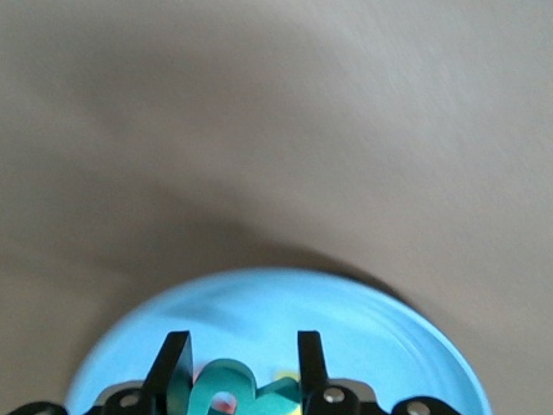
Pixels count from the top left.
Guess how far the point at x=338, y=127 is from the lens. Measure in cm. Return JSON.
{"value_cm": 20.2}

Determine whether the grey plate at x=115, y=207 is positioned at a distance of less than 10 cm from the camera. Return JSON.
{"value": null}

